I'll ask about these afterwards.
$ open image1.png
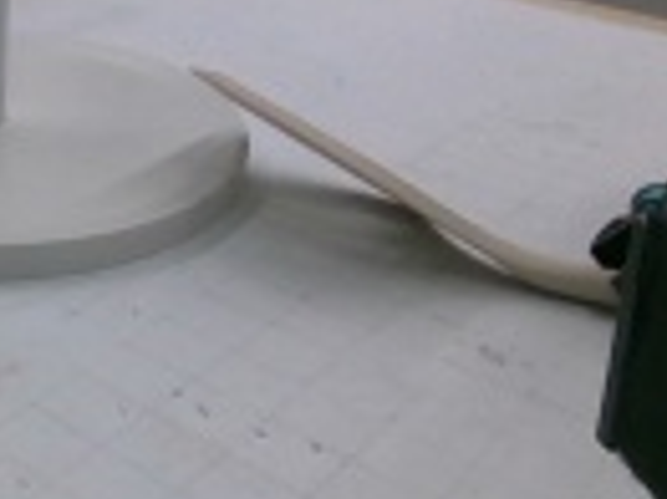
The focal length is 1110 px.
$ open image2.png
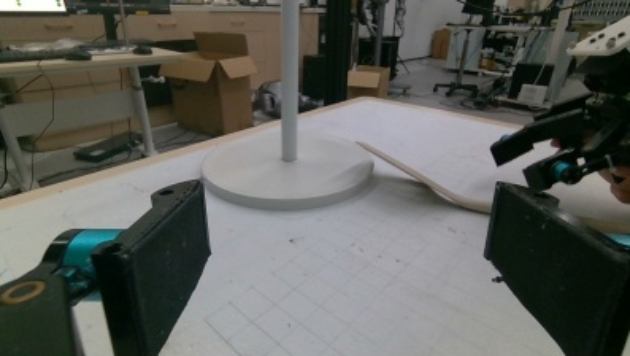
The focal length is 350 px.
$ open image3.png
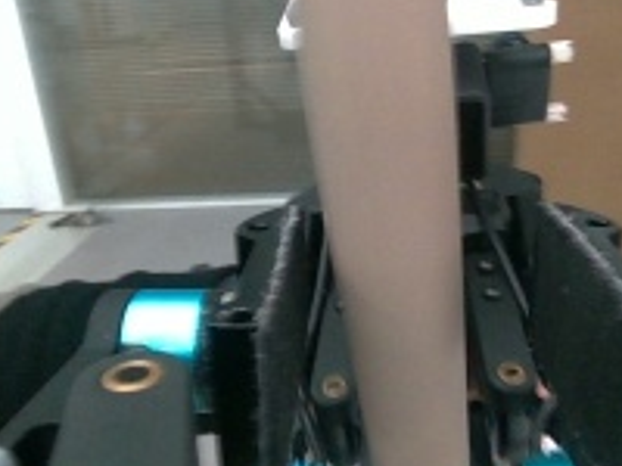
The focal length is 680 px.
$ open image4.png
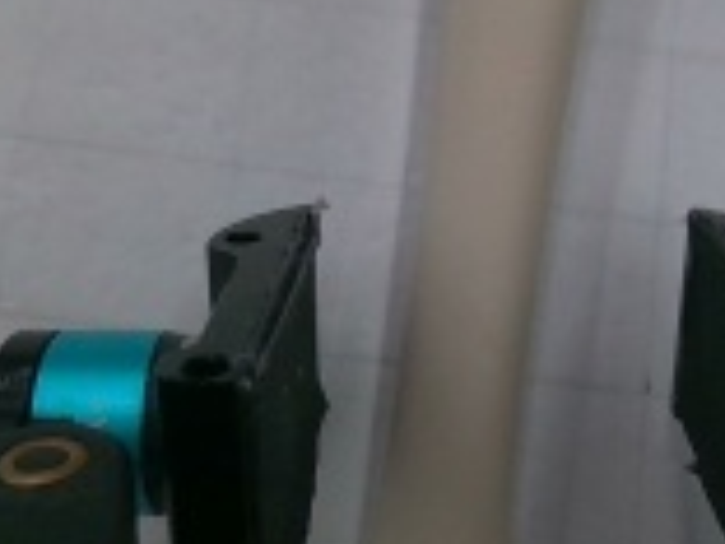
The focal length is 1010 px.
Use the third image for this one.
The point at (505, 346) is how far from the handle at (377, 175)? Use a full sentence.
Taking depth into account, the handle at (377, 175) and the point at (505, 346) are 2.0 inches apart.
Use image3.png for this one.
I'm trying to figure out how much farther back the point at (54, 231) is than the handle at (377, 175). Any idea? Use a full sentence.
Taking the handle at (377, 175) as the reference, the point at (54, 231) is farther away by 102.0 inches.
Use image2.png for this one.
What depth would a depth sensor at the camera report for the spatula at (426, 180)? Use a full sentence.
The estimated depth of the spatula at (426, 180) from the camera is 14.9 inches.
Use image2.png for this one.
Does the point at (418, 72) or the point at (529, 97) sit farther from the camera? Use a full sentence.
From the camera's viewpoint, the farther of the point at (418, 72) and the point at (529, 97) is the point at (418, 72).
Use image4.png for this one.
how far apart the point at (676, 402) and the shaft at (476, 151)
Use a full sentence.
The straight-line distance between the point at (676, 402) and the shaft at (476, 151) is 1.4 inches.
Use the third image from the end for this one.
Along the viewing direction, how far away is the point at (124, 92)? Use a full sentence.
Along the camera's viewing axis, the point at (124, 92) is 71.7 inches out.
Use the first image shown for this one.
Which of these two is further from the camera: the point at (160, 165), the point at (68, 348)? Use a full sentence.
As for the point at (160, 165) and the point at (68, 348), the farther away is the point at (160, 165).
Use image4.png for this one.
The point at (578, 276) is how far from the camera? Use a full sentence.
The z-distance from the camera to the point at (578, 276) is 4.4 inches.
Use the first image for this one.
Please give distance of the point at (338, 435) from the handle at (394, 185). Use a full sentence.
The distance of the point at (338, 435) from the handle at (394, 185) is about 5.0 inches.
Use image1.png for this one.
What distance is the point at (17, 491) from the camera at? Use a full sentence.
Relative to the camera, the point at (17, 491) sits at a depth of 10.0 inches.
